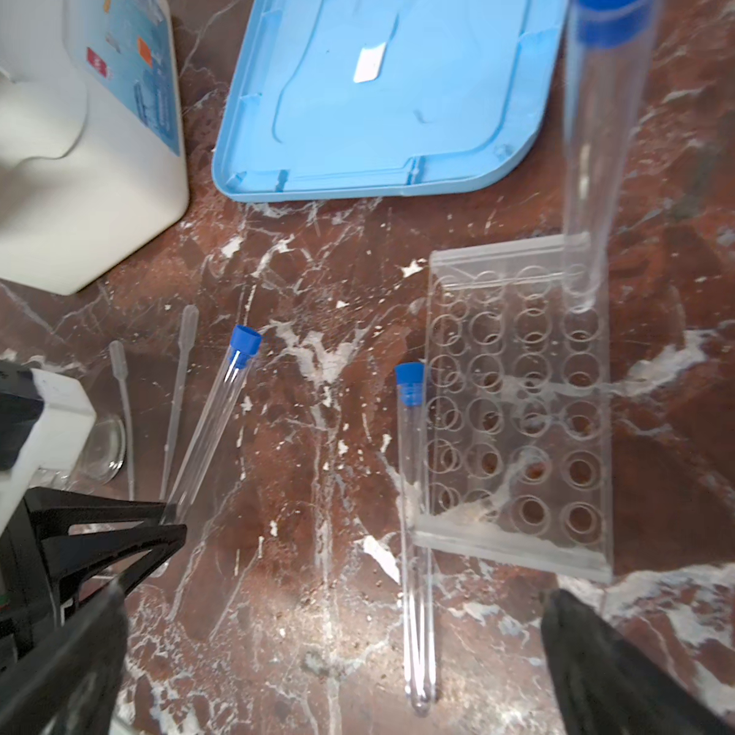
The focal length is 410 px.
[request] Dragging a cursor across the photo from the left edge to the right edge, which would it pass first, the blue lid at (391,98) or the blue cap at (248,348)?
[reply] The blue cap
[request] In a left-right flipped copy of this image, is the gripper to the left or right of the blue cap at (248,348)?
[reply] Left
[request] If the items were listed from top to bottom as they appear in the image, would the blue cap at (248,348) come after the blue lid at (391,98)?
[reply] Yes
